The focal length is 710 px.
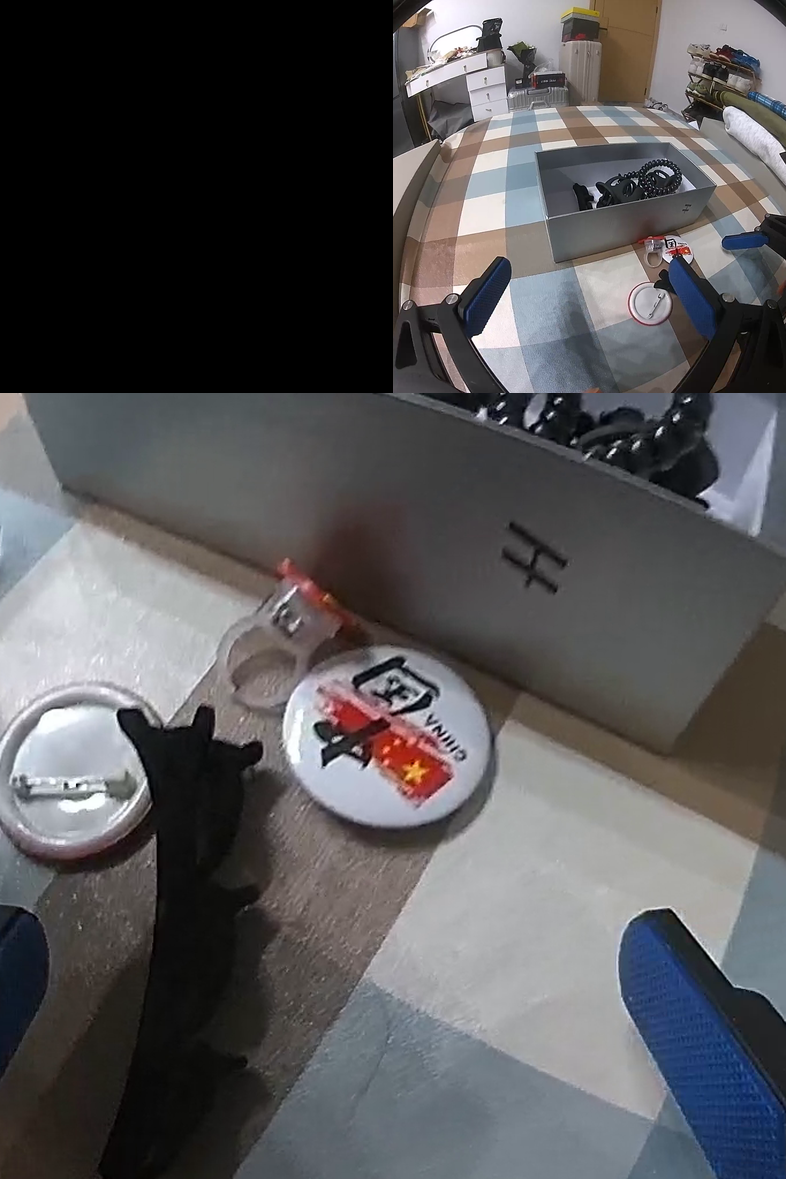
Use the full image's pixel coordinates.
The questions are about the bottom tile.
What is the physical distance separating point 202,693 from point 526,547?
77 mm

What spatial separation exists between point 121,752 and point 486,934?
85 millimetres

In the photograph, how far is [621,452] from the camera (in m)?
0.12

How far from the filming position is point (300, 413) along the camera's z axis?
0.381ft

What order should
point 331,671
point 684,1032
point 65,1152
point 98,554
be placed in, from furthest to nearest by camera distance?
1. point 98,554
2. point 331,671
3. point 65,1152
4. point 684,1032

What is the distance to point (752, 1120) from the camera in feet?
0.23

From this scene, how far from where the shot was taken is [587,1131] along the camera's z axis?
12.0cm

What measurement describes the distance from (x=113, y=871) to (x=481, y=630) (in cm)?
9.1

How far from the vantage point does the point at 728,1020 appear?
0.08 m

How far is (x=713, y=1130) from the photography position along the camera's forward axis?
7.8cm

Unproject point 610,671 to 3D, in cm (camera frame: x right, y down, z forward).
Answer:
(4.4, -2.2, 13.7)

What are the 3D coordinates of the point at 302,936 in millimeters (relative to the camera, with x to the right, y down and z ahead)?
(-17, 29, 133)

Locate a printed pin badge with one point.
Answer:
[387, 735]

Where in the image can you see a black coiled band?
(594, 395)

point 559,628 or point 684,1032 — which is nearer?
point 684,1032

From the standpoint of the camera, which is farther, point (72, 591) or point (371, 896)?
point (72, 591)

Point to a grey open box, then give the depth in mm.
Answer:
(318, 453), 124 mm

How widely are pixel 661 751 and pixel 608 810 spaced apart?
19 millimetres

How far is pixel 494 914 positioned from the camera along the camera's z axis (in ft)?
0.45

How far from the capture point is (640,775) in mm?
149

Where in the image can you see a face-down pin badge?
(71,770)

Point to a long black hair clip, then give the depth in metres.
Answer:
(186, 937), 0.122 metres
